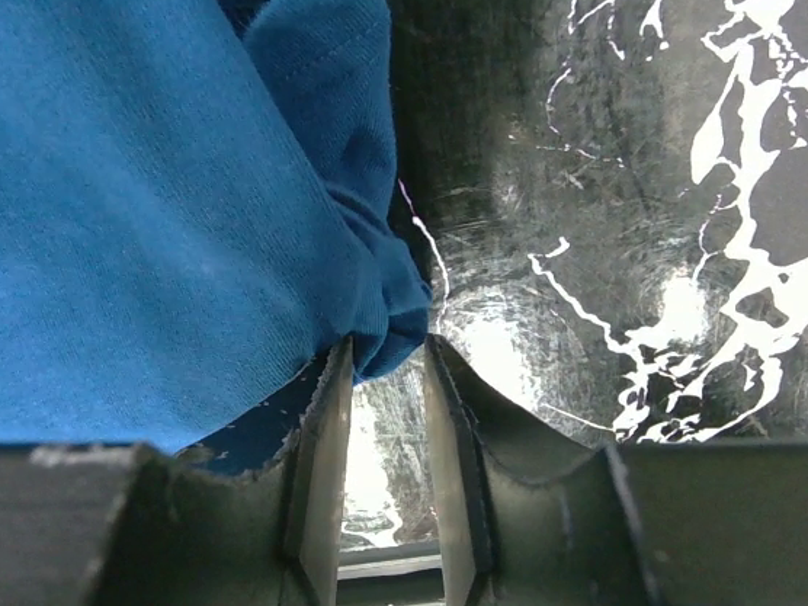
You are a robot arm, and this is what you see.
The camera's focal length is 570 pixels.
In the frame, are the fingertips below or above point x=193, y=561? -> above
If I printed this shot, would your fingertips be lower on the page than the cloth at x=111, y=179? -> yes
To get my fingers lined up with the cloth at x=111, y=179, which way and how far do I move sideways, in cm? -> left by 6.2
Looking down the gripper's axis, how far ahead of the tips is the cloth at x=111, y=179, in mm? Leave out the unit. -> 18
